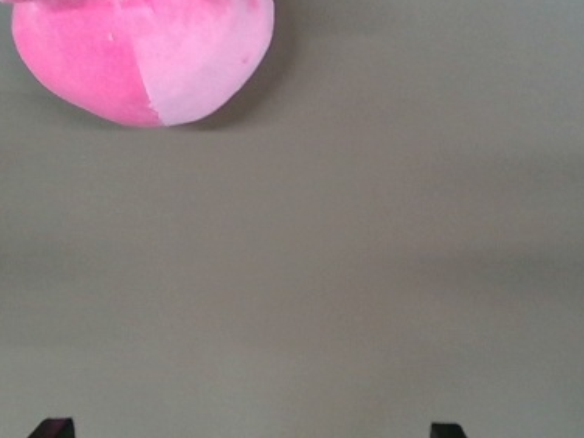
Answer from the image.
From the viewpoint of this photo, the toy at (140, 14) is 0.369 m away.
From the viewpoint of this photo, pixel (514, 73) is 0.515 m away.
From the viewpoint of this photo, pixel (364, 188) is 0.553 m away.
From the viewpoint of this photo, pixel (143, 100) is 0.414 m away.
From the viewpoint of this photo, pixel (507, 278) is 0.577 m away.
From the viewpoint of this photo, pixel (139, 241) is 0.578 m away.
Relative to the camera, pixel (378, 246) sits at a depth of 0.571 m.
